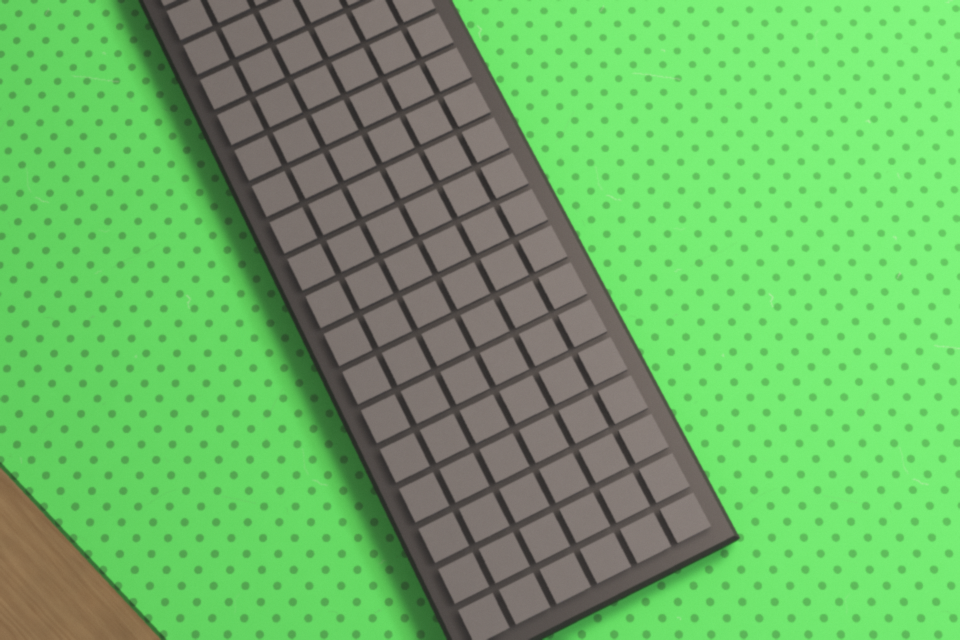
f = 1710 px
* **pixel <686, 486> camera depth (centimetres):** 72.7
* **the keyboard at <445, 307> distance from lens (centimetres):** 74.9
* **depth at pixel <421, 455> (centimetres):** 73.2
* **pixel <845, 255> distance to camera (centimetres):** 77.0
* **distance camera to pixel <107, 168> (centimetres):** 78.6
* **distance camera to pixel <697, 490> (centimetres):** 73.0
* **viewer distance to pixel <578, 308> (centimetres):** 74.8
